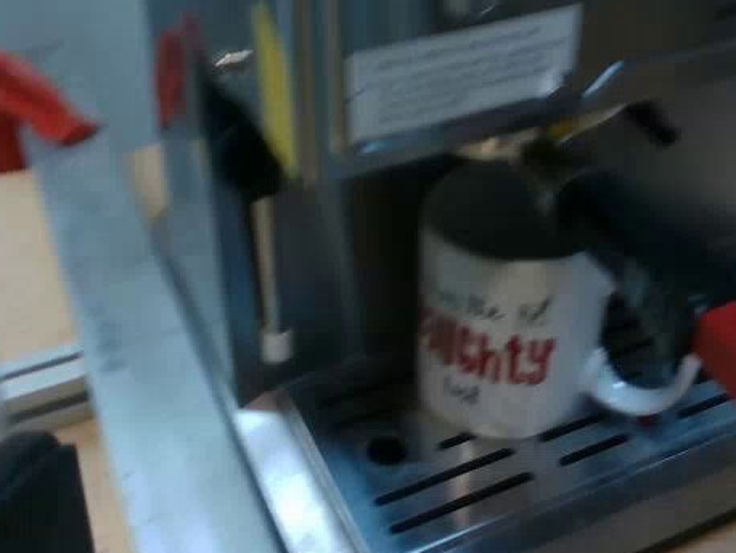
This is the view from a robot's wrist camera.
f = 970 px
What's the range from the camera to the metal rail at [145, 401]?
46 cm

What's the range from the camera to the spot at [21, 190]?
70 cm

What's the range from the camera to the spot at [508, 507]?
39 cm

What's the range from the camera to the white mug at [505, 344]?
38 cm

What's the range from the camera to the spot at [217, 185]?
39 cm

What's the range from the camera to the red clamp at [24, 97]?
68 cm

